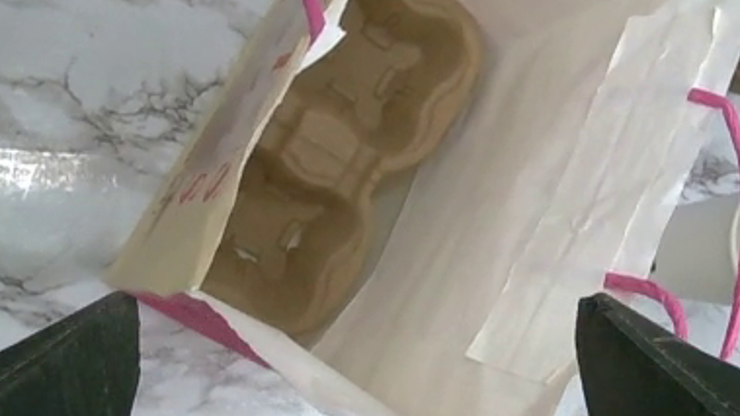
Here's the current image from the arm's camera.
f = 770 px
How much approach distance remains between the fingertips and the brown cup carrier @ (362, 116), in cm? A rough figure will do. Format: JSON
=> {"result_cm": 23}
